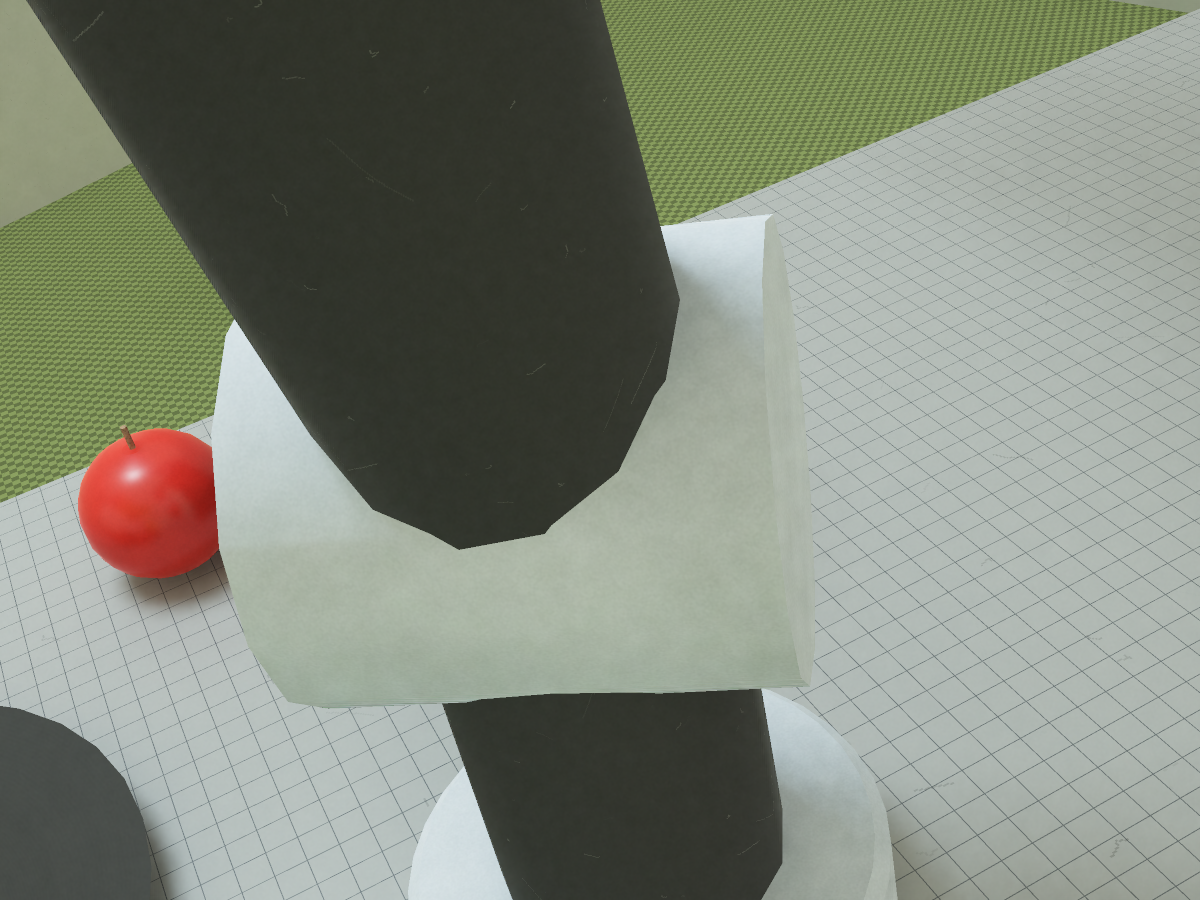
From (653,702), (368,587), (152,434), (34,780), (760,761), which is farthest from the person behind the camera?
(152,434)

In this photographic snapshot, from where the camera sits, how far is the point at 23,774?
20.40 inches

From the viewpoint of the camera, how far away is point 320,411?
268 mm

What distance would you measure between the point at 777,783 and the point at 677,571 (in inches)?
5.60

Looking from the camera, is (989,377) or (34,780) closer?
(34,780)

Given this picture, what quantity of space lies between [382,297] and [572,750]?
143 mm

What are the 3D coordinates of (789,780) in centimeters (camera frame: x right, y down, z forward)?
(5.3, 9.3, 42.7)

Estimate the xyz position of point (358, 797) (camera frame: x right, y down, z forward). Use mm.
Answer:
(-79, 114, 499)

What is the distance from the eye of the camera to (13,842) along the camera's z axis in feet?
1.640

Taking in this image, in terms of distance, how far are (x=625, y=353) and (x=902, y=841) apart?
0.235 m

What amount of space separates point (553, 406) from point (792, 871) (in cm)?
19.1

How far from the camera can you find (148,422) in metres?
2.046

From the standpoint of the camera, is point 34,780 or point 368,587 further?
point 34,780

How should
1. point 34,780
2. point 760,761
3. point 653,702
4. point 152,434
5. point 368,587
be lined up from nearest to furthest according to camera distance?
point 368,587 → point 653,702 → point 760,761 → point 34,780 → point 152,434

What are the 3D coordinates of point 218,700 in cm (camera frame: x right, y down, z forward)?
(-13.8, 9.1, 54.9)

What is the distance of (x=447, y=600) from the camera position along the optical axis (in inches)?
11.84

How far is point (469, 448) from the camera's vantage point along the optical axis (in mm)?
267

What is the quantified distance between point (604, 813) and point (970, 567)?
225 mm

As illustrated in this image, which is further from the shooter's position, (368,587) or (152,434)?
(152,434)

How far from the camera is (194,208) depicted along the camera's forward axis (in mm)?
225

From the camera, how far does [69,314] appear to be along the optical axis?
7.688 ft

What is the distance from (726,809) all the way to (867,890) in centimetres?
5.3

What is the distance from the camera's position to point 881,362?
0.640m
